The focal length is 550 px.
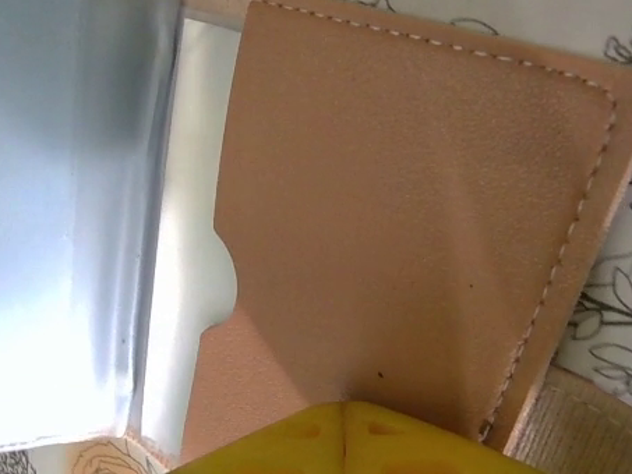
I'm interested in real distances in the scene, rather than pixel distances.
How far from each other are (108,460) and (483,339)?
0.356 ft

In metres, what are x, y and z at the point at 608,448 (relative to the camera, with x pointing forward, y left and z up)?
(0.072, -0.040, -0.029)

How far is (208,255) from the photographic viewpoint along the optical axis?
0.339ft

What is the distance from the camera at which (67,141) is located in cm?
9.3

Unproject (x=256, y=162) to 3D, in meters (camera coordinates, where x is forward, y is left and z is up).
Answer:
(0.093, 0.010, 0.013)

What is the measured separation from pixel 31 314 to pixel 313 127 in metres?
0.059

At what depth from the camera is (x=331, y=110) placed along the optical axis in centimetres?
8.3

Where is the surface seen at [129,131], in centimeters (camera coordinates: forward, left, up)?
(9.8, 3.3, 1.9)

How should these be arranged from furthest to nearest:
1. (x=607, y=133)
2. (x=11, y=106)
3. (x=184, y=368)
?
(x=184, y=368) → (x=11, y=106) → (x=607, y=133)

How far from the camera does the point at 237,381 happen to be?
0.104 metres

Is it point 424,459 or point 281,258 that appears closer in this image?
point 424,459

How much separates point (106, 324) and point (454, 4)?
8.5cm

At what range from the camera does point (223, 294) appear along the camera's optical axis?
0.337ft

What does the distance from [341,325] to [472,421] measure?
0.96 inches

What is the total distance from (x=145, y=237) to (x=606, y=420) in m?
0.084

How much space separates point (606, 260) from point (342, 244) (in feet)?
0.123

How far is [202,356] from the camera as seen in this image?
108mm

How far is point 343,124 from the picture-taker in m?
0.082

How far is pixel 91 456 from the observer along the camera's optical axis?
0.473 feet

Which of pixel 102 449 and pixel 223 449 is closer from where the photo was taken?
pixel 223 449

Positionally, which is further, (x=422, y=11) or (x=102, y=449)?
(x=102, y=449)

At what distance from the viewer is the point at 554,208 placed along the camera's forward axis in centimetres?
6.8

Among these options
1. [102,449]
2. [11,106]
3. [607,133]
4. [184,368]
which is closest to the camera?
[607,133]
